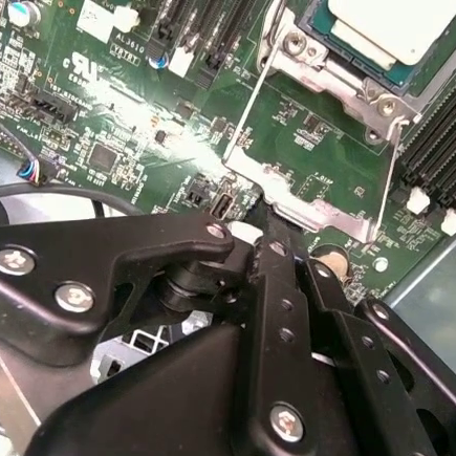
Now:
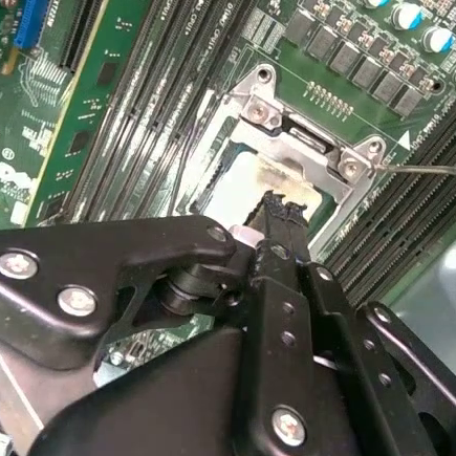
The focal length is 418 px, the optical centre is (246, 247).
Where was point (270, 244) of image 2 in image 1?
moved
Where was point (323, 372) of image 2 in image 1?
on the gripper
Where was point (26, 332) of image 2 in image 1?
on the gripper
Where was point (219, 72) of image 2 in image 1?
out of view
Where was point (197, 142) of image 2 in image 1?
out of view
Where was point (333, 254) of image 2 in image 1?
out of view
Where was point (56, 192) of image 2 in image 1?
out of view
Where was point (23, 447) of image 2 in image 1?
on the gripper
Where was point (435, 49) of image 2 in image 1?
out of view
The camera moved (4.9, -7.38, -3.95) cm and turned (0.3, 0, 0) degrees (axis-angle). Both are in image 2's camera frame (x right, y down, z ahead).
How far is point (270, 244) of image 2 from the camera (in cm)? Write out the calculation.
Same point in image 1: it moved, so can't triangulate
Estimated depth ≈ 12.8 cm
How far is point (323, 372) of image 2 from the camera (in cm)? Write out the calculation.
Same point in image 1: it moves with the camera, so can't triangulate
Estimated depth ≈ 9.0 cm
